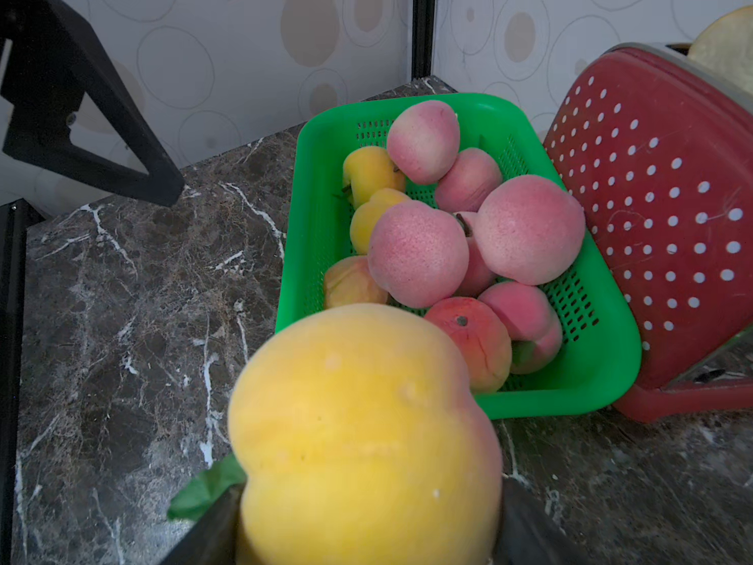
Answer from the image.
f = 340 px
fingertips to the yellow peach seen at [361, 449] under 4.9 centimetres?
yes
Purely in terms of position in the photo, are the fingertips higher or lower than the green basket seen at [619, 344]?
lower
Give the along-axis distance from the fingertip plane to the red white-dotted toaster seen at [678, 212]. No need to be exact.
16 centimetres
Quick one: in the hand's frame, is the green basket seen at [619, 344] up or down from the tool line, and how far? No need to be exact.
down by 4 centimetres
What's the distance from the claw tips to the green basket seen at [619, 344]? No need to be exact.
23 centimetres
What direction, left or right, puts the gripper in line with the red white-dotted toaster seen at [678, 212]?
right
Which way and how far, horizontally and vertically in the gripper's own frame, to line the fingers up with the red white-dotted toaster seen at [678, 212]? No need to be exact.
right by 20 centimetres, up by 4 centimetres
